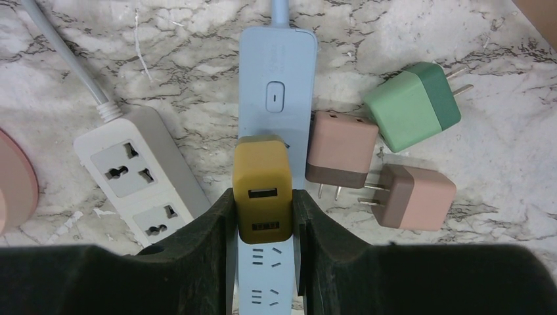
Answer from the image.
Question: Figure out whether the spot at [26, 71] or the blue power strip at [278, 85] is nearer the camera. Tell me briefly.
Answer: The blue power strip at [278, 85], I think.

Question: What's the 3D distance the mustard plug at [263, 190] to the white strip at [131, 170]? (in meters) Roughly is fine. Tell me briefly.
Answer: 0.11 meters

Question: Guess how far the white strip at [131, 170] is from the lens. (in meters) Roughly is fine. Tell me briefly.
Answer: Estimated at 0.19 meters.

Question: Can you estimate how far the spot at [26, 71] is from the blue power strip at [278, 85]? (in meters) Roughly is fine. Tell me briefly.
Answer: roughly 0.18 meters

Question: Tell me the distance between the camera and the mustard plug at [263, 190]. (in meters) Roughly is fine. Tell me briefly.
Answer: 0.12 meters from the camera.

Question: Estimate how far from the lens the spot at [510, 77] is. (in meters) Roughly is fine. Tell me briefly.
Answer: Approximately 0.19 meters.

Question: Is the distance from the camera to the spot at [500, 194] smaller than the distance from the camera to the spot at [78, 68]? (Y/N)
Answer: N

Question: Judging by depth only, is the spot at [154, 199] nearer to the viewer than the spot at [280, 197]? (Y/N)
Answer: N

